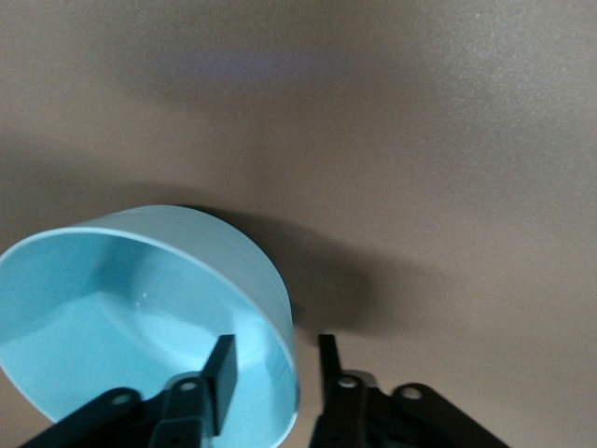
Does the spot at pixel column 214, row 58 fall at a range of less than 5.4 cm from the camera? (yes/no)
No.
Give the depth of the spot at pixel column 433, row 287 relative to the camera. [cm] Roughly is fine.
The camera is 15 cm from the spot at pixel column 433, row 287.
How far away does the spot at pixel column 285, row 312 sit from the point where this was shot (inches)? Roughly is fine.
Approximately 6 in.
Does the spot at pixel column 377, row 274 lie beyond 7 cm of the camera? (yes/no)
Yes.
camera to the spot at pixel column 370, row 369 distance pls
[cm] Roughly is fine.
Depth: 17 cm.
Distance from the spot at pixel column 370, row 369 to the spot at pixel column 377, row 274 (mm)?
Just about 54 mm.
